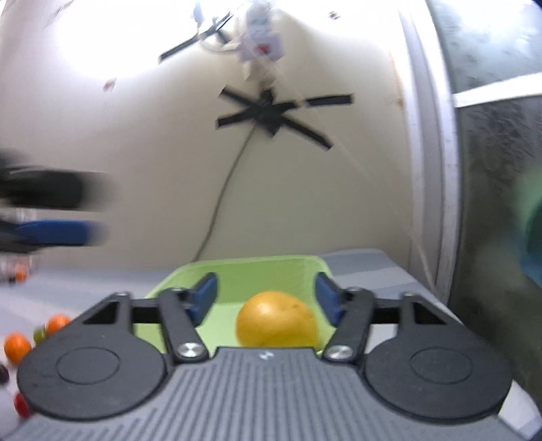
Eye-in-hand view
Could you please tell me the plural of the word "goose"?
Geese
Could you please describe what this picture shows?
A black gripper is in front of a green container holding a round orange object on a light table, with several small colourful round objects to the left and a pale wall behind.
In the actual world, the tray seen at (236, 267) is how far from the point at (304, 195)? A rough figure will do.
Around 173 millimeters, point to point.
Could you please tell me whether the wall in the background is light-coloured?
Yes, it is.
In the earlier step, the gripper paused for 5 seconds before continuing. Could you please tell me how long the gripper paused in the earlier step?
5 seconds
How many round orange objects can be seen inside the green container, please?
One
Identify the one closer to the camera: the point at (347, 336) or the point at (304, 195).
Going with the point at (347, 336).
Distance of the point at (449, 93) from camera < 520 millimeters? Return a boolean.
true
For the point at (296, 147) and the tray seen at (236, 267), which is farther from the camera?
The point at (296, 147).
